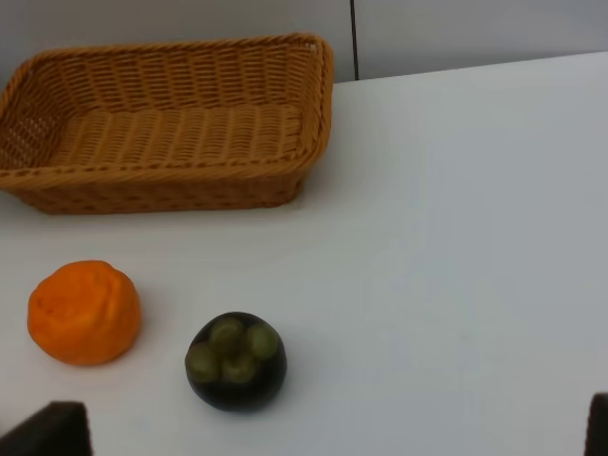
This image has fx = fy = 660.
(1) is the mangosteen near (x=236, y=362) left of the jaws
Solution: Yes
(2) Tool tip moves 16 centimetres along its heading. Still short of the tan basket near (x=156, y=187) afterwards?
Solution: Yes
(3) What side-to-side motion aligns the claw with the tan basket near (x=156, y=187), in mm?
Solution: The side-to-side move that centers the gripper on the tan basket near (x=156, y=187) is 114 millimetres to the left.
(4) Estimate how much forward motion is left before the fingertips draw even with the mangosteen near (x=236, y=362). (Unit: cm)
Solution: The fingertips would draw level with the mangosteen near (x=236, y=362) after a forward move of 23.6 centimetres.
